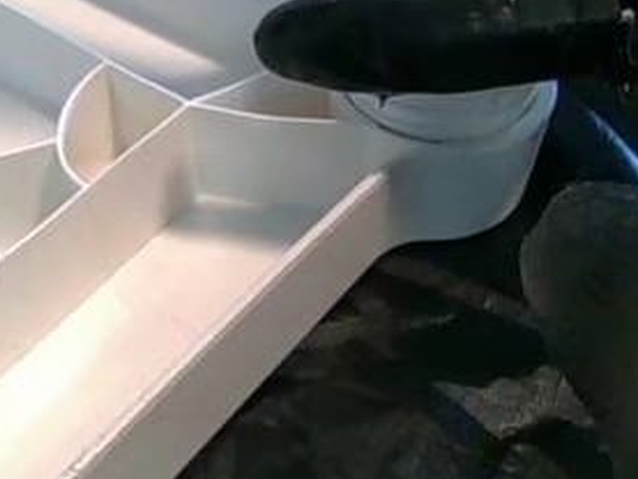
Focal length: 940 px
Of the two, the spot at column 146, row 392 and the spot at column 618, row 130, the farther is the spot at column 618, row 130.
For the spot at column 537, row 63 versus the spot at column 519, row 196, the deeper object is the spot at column 519, row 196.
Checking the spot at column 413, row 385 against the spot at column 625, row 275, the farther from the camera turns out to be the spot at column 413, row 385.
